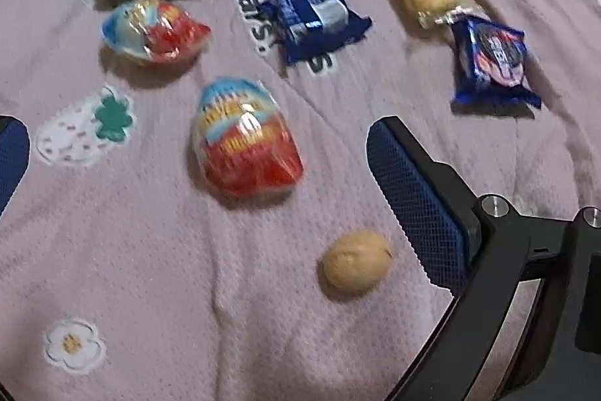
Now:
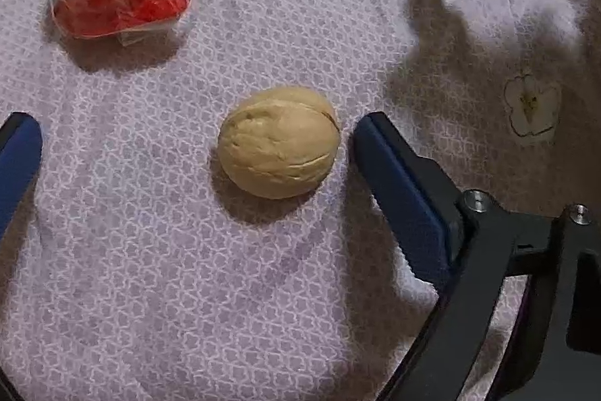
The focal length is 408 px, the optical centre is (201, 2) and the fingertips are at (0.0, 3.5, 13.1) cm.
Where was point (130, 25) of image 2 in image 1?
[264, 187]
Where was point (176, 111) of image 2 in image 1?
[294, 239]
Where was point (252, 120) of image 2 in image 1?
[346, 256]
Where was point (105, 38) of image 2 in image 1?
[246, 194]
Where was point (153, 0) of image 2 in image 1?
[279, 173]
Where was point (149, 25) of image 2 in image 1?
[276, 187]
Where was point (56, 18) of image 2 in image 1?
[206, 176]
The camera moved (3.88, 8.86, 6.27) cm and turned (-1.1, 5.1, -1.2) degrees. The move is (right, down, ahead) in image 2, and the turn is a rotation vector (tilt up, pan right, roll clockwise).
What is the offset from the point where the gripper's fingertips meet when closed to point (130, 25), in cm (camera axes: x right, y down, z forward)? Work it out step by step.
Match in image 1: (264, 187)
Lens distortion: too large to triangulate
Depth ≈ 14.2 cm
Right of the camera = (x - centre x) * depth / focal length = (130 - 201) * 14.2 / 408 = -2.5 cm
Down from the camera = (y - centre y) * depth / focal length = (25 - 2) * 14.2 / 408 = 0.8 cm
Offset = (right, down, depth) - fingertips = (-2.5, 0.8, 14.2) - (0.0, 3.5, 13.1) = (-2.5, -2.7, 1.1) cm
Would closing now pinch that exact spot? no
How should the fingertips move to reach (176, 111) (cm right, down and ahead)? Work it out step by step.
Match in image 1: (294, 239)
Lens distortion: too large to triangulate
Depth ≈ 13.2 cm
Right of the camera = (x - centre x) * depth / focal length = (176 - 201) * 13.2 / 408 = -0.8 cm
Down from the camera = (y - centre y) * depth / focal length = (111 - 2) * 13.2 / 408 = 3.5 cm
Offset = (right, down, depth) - fingertips = (-0.8, 3.5, 13.2) - (0.0, 3.5, 13.1) = (-0.8, 0.0, 0.1) cm
Would closing now pinch that exact spot? yes
